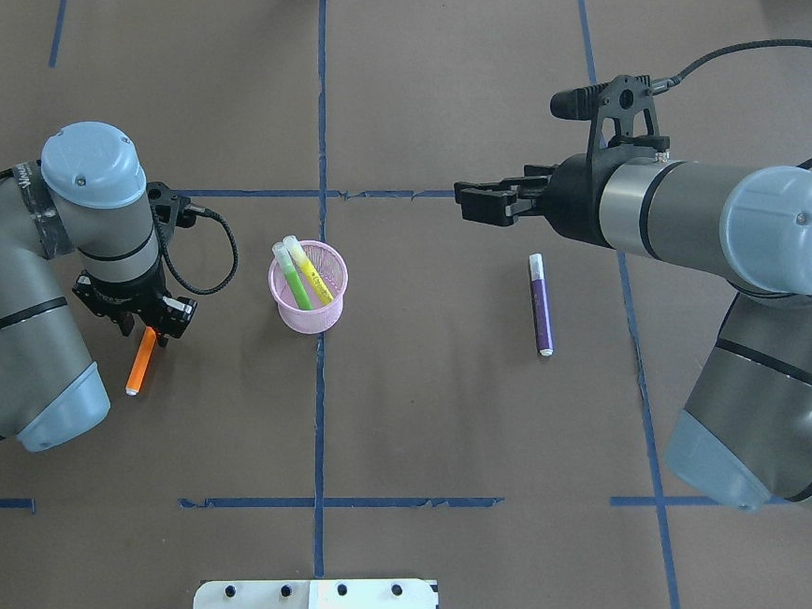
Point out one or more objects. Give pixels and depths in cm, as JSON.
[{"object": "purple highlighter pen", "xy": [542, 310], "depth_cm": 83.3}]
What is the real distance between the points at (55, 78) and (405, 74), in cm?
51.5
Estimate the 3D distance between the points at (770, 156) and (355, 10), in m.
0.639
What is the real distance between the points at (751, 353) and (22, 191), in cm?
56.7
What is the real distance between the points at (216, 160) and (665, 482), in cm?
70.1
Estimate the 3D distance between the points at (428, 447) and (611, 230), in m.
0.385
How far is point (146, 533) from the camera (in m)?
0.740
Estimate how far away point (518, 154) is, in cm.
92.6
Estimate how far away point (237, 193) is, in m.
0.897
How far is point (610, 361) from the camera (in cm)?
81.9
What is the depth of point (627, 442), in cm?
78.4
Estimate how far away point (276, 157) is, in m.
0.918
